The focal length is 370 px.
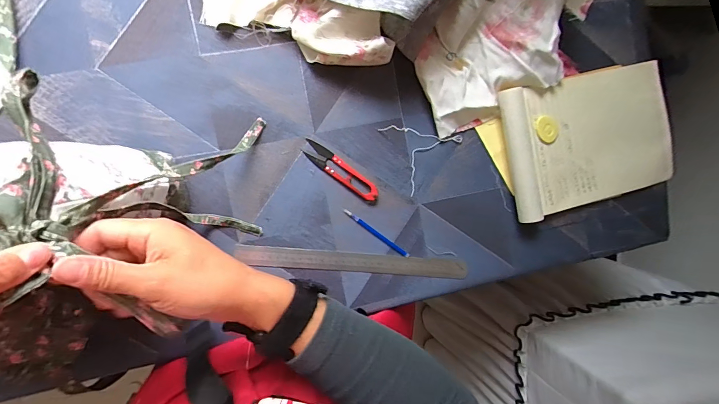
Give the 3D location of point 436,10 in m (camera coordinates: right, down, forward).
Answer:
(0.098, -0.241, 0.466)

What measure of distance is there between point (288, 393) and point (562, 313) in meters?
0.719

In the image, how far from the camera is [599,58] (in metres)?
0.527

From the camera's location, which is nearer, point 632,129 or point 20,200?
point 20,200

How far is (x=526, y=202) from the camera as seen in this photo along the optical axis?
20.50 inches

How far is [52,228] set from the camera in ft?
0.772

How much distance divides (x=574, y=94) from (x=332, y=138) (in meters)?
0.358

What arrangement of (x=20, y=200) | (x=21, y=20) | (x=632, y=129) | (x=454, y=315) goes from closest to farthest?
(x=20, y=200) < (x=21, y=20) < (x=632, y=129) < (x=454, y=315)

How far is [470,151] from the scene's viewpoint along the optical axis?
0.528 metres

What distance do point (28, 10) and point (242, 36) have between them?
246mm

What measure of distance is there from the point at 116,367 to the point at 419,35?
1.915 ft

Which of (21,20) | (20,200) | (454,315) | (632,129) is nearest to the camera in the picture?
(20,200)

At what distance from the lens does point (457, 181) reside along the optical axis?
1.732ft

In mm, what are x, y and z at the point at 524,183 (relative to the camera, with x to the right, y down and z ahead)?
(233, -26, 521)

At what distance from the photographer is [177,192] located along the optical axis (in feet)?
1.425

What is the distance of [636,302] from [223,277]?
3.121 feet

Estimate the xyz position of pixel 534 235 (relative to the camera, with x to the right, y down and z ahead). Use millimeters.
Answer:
(257, 50, 545)

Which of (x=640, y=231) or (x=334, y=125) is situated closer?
(x=334, y=125)

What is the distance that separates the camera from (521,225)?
21.21 inches

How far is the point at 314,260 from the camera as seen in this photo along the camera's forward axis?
50.6 cm

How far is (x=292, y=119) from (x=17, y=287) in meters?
0.339

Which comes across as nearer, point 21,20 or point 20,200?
point 20,200

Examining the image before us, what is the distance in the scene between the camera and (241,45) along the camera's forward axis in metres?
0.479
